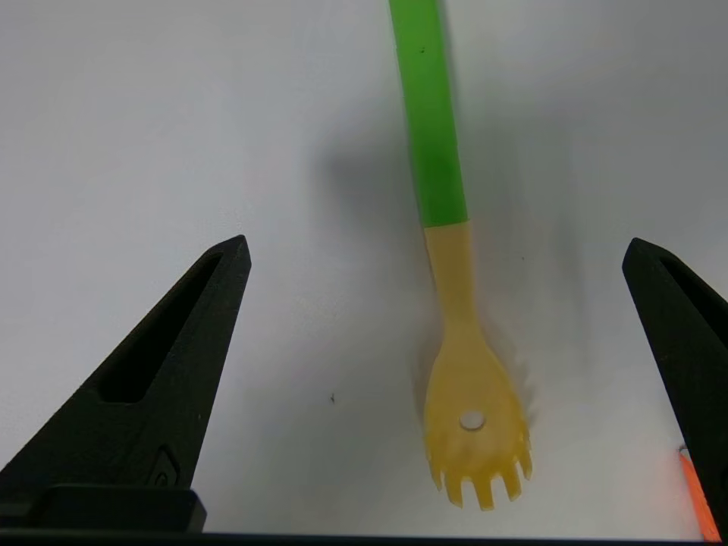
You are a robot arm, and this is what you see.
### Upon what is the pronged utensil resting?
The pronged utensil is resting on a pale, greyish-white surface.

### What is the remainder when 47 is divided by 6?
The remainder is 5.

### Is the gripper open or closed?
The gripper is open, as its two jaws are spread widely apart.

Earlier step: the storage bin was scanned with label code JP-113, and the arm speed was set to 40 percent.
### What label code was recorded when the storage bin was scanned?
Label code JP-113

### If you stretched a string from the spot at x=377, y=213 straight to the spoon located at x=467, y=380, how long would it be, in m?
0.067

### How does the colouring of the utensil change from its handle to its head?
The colouring changes from bright green on the handle to yellow at the head.

